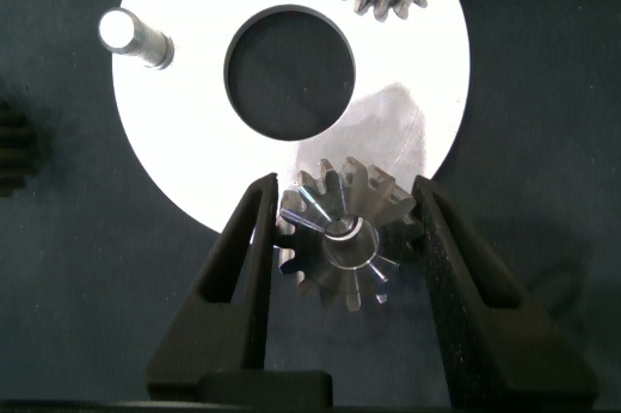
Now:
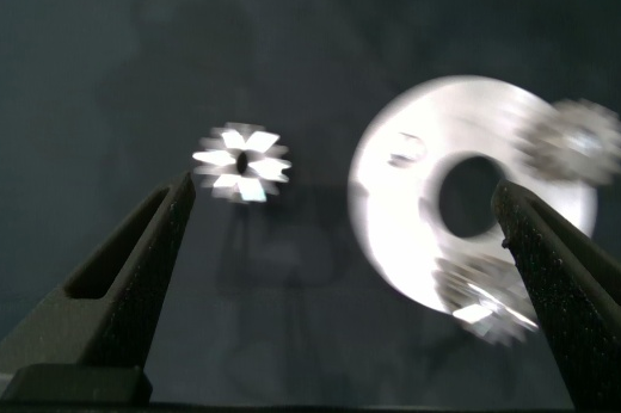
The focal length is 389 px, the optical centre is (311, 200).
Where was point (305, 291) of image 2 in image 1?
[126, 281]
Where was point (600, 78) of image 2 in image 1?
out of view
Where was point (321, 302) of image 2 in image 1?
[152, 287]
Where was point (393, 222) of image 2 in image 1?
[188, 154]
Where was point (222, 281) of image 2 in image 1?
[22, 302]
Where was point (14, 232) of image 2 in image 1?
out of view
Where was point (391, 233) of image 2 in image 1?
[191, 169]
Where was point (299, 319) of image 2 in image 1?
[133, 316]
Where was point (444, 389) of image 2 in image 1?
[352, 342]
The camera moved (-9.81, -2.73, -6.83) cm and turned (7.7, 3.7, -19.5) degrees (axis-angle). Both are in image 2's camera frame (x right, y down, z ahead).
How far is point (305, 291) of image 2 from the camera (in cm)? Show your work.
Same point in image 1: (126, 281)
Lens distortion: small
With the camera's turn undone = (126, 281) rotated by (-7.7, -3.7, 19.5) degrees = (62, 264)
Disparity in x = 62 − 305 = -243 px
Pixels from centre = 62 − 311 = -249 px
Depth = (focal length × move right − pixels from centre × move ahead) / disparity = (389 × (-9.81) − (-249) × (-6.83)) / (-243) = (-3816.09 − 1700.67) / (-243) = -5516.76 / (-243) = 22.7 cm
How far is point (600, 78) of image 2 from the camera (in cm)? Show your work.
Same point in image 1: out of view, so can't triangulate
Depth by eye ≈ 23.0 cm
